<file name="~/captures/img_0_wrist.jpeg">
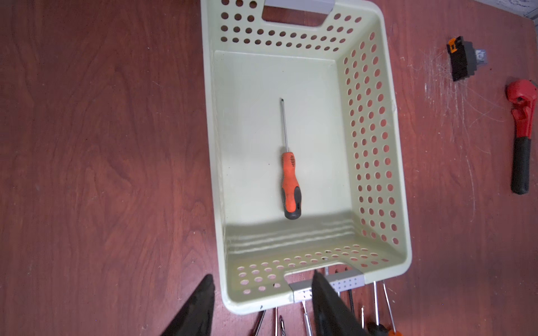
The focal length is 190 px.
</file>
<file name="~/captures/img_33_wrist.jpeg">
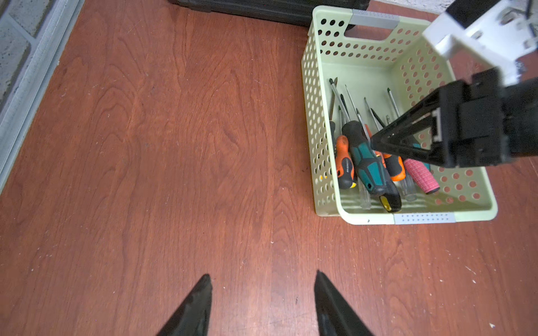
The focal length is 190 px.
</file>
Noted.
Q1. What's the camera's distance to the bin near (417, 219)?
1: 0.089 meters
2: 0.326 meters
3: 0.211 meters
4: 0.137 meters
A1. 3: 0.211 meters

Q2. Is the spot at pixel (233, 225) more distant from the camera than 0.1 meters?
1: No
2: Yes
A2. 2: Yes

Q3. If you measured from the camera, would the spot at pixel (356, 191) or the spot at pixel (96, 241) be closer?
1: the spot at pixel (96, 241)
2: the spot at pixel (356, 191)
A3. 1: the spot at pixel (96, 241)

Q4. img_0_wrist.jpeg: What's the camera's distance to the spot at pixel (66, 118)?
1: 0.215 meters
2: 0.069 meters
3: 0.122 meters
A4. 1: 0.215 meters

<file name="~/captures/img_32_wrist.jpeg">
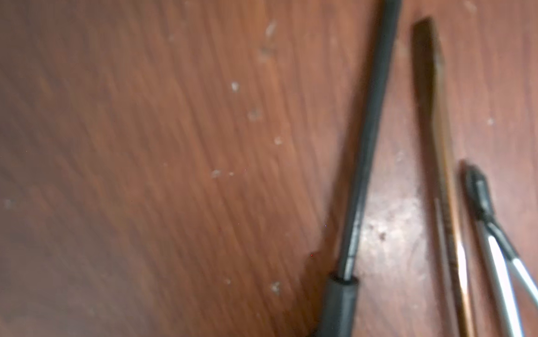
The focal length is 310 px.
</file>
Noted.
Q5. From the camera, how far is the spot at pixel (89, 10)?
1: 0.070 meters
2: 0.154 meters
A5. 1: 0.070 meters

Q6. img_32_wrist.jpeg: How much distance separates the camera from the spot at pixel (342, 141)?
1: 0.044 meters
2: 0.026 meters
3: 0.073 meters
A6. 3: 0.073 meters

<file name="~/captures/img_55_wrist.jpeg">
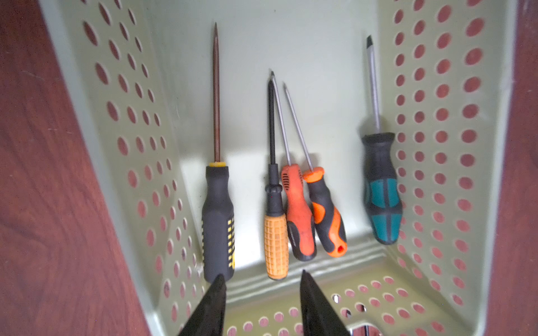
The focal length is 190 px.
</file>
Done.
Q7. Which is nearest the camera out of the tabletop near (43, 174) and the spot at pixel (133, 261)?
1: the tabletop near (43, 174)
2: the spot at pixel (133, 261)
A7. 2: the spot at pixel (133, 261)

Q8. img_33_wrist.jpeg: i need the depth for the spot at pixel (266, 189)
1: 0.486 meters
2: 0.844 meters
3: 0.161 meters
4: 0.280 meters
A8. 4: 0.280 meters

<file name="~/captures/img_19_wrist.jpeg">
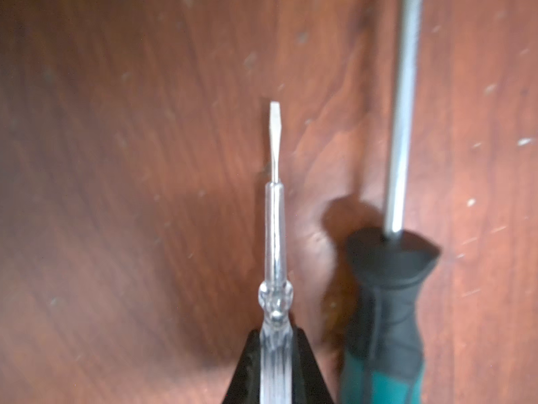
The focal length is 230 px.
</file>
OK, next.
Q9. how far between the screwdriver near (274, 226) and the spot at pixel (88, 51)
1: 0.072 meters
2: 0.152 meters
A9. 1: 0.072 meters

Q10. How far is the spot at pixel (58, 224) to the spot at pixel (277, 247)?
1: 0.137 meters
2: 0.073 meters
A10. 2: 0.073 meters

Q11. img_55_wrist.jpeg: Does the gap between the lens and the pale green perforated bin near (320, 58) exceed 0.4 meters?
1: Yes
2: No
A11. 2: No

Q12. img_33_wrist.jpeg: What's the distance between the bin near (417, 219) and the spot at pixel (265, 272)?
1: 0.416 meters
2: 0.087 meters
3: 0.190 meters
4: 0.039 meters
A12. 3: 0.190 meters

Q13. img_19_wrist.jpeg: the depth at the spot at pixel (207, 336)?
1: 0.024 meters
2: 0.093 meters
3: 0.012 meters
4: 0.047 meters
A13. 2: 0.093 meters

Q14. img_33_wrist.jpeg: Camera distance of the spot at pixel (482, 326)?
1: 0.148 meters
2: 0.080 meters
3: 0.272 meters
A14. 3: 0.272 meters

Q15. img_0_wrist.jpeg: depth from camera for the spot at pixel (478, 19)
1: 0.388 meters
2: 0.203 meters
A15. 1: 0.388 meters

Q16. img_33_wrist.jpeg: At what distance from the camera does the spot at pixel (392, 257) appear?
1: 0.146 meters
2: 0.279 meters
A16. 2: 0.279 meters

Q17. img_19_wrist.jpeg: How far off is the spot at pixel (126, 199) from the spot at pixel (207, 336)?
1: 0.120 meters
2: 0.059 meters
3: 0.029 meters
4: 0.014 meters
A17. 2: 0.059 meters

